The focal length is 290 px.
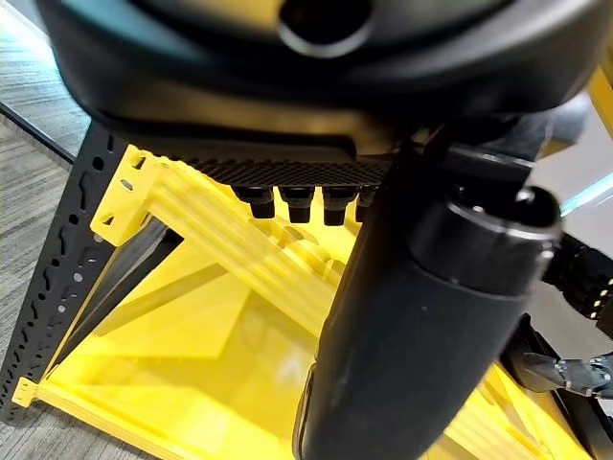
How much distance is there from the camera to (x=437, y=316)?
62 millimetres

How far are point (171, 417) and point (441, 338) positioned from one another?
20.75 inches

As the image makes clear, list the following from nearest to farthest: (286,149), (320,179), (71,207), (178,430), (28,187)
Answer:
(286,149), (320,179), (71,207), (178,430), (28,187)

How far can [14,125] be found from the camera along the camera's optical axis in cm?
73.8

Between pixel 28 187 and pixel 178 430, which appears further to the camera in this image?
pixel 28 187

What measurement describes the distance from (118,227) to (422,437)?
24.7 cm

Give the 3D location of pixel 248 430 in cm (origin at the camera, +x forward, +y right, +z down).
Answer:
(51.7, -12.7, 32.8)

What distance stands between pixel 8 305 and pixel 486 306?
0.762 m

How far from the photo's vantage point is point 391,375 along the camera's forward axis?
7.0 cm

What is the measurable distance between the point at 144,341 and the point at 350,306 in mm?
522

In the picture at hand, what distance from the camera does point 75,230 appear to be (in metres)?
0.234

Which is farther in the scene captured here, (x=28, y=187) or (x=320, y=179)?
(x=28, y=187)

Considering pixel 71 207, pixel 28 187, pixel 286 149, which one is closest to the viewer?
pixel 286 149

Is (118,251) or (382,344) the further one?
(118,251)

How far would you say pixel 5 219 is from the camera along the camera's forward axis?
0.603 metres

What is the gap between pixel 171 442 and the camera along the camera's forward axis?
17.14 inches

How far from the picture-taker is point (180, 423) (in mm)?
457

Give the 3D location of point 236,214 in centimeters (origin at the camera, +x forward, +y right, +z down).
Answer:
(20.2, -5.9, -2.2)

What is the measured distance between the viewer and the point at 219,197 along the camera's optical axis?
0.200 meters

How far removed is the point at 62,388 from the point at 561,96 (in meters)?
0.558

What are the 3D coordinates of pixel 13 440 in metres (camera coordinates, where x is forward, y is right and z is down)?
(0.438, -0.480, 0.303)

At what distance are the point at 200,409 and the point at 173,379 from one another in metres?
0.067

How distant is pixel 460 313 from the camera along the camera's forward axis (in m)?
0.061
